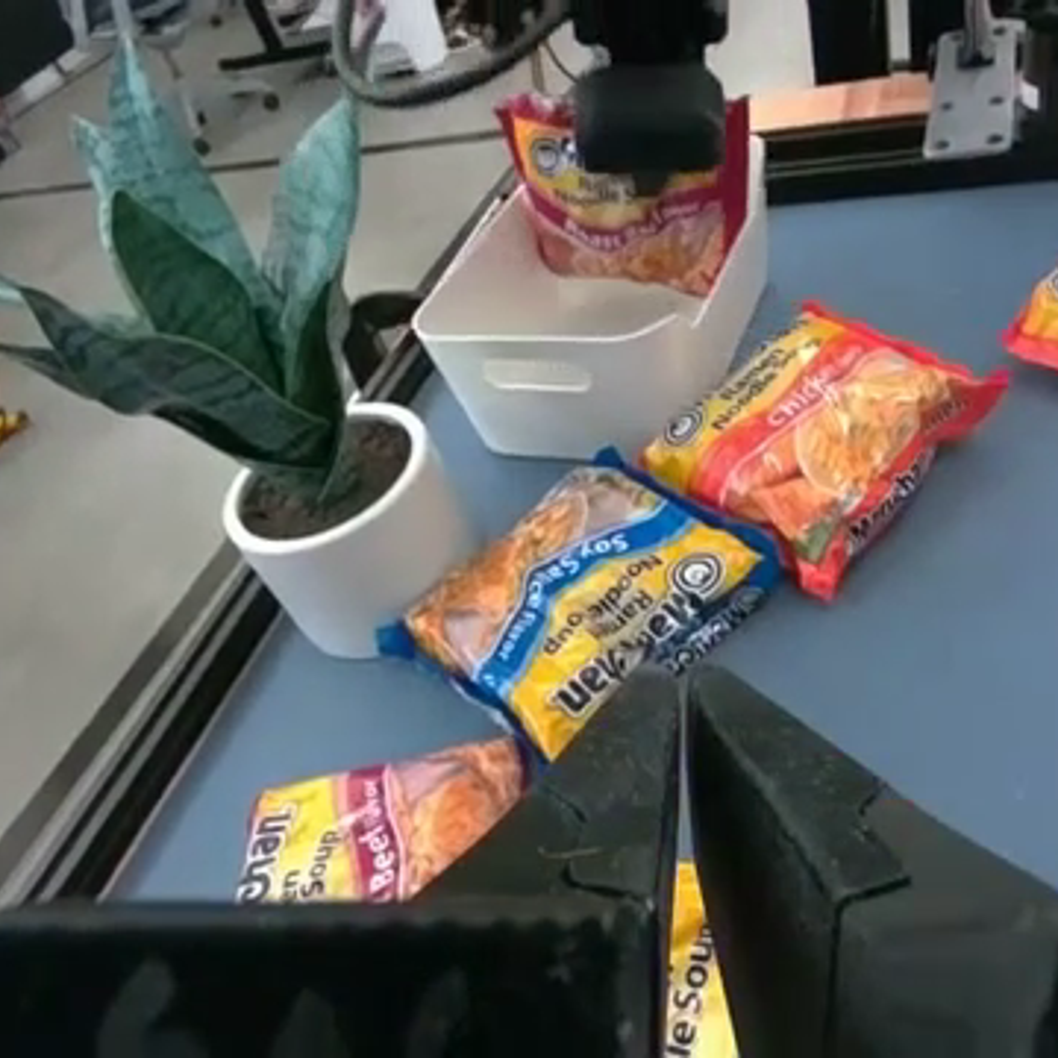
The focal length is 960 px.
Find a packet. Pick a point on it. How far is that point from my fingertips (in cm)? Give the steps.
Where the fingertips would meet: at (681, 703), depth ≈ 11.0 cm
Packet: at (803, 445), depth ≈ 39.5 cm
Forward = object depth - fingertip depth = 39.5 - 11.0 = 28.5 cm
Right of the fingertips ≈ 7.7 cm
Down from the fingertips ≈ -5.7 cm
Distance = √(forward² + right² + down²) = √(28.5² + 7.7² + (-5.7)²) = 30.1 cm
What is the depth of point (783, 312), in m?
0.537
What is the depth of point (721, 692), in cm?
9.6
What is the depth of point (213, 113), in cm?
405.6
